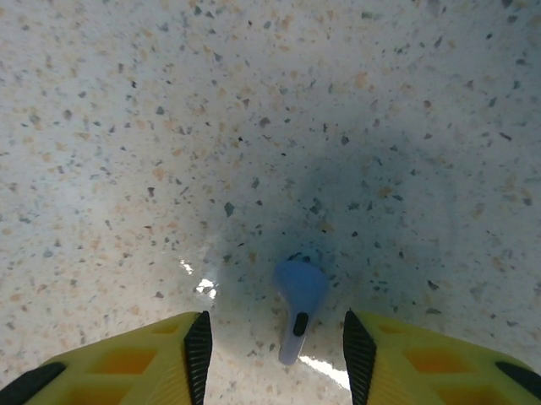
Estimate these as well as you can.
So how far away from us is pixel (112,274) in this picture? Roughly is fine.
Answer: The picture puts pixel (112,274) at a depth of 5 inches.
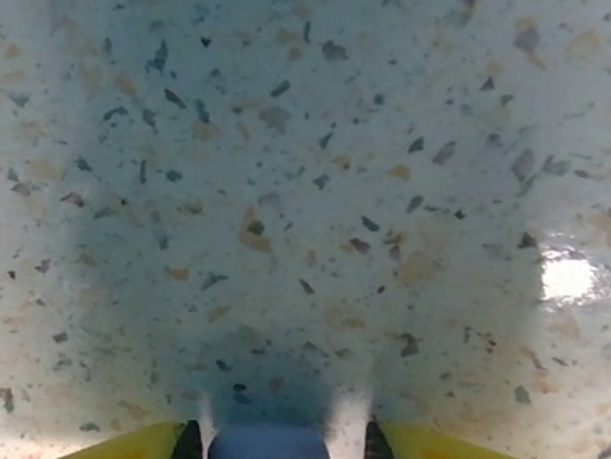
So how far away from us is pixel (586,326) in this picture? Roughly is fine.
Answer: The picture puts pixel (586,326) at a depth of 3 inches.
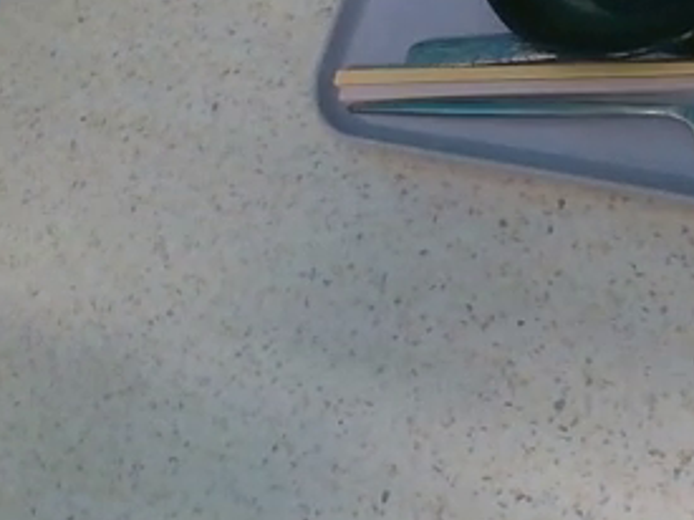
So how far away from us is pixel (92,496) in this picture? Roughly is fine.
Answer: The picture puts pixel (92,496) at a depth of 20 inches.
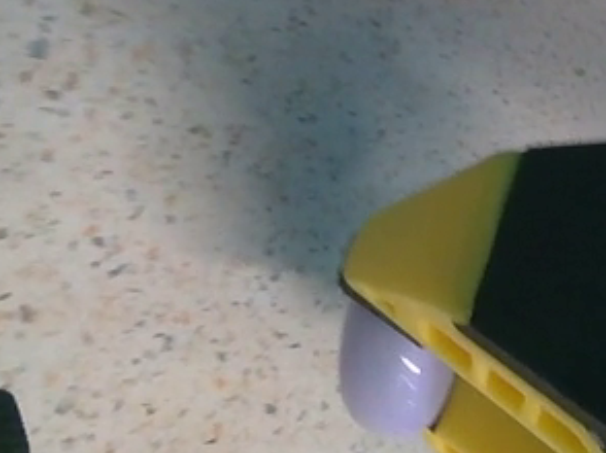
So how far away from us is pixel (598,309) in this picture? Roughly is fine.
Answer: The picture puts pixel (598,309) at a depth of 5 inches.
